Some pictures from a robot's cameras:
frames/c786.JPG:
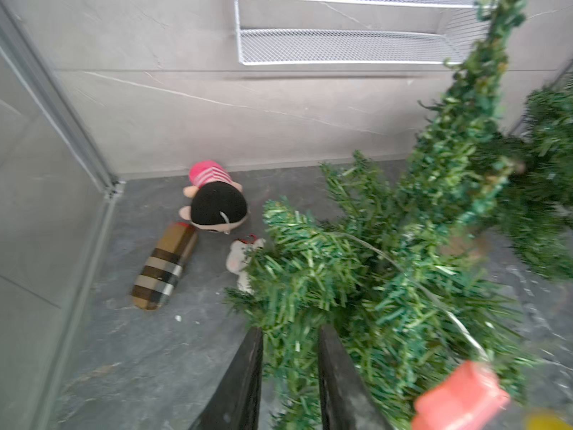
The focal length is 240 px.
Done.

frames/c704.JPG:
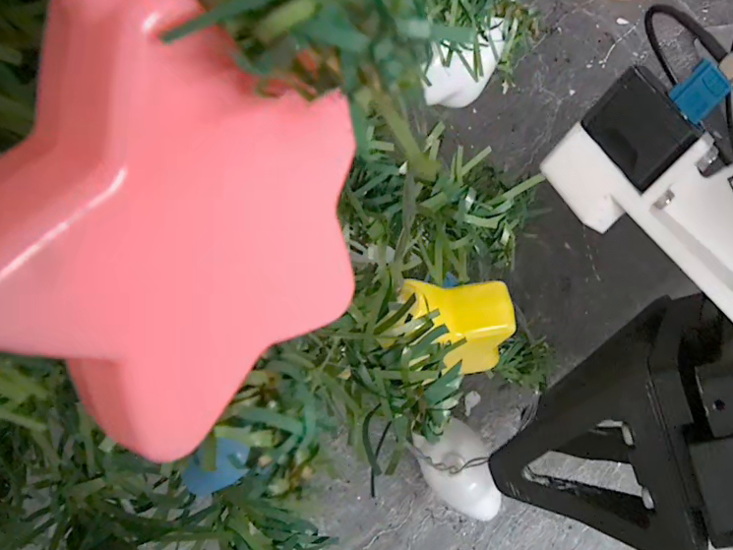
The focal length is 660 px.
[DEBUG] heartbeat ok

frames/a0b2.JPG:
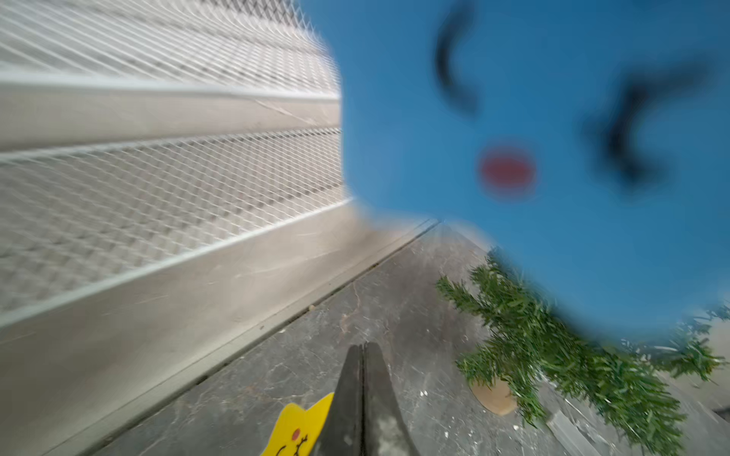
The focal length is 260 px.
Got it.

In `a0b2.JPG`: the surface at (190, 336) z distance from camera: 32.5 cm
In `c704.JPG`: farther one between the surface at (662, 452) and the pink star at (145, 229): the surface at (662, 452)
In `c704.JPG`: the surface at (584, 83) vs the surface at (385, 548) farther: the surface at (584, 83)
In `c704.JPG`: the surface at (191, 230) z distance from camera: 9.0 cm
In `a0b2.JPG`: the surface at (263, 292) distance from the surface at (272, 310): 5.6 cm
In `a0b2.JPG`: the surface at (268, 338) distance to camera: 39.3 cm
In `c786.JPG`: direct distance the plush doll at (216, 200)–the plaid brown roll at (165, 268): 14.3 cm
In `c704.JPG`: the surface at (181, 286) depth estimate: 9.2 cm
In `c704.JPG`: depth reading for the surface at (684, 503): 18.9 cm
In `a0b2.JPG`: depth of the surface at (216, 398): 31.8 cm
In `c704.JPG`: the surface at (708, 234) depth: 19.0 cm
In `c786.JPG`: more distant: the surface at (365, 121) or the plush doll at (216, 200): the surface at (365, 121)
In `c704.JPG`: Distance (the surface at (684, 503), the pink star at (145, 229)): 17.6 cm
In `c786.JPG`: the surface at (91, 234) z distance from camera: 54.8 cm
